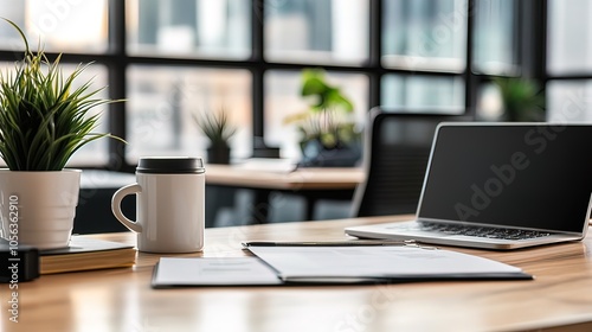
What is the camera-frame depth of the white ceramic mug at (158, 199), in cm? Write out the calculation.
Edges: (158, 156), (158, 253)
True size parallel to the image plane ≈ 12.3 cm
Size in pixels = 253 − 156 = 97 px
Focal length ≈ 860 px
Distance = focal length × true size ÷ size in pixels = 860 × 12.3 ÷ 97 = 109.1 cm
